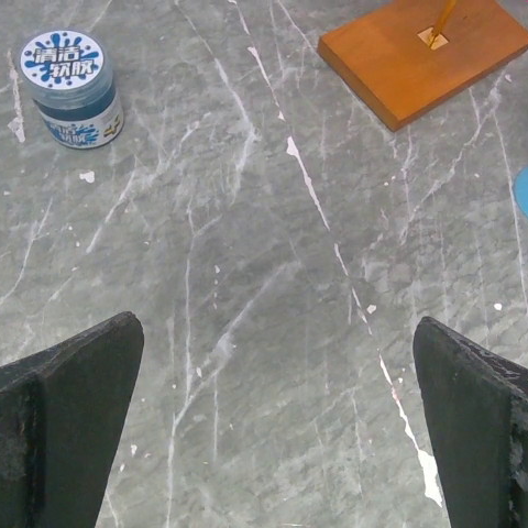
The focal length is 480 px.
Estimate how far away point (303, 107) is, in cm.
45.3
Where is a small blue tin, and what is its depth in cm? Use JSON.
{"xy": [65, 65], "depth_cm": 34.9}
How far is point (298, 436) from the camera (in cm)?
34.2
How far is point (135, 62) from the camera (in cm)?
44.6
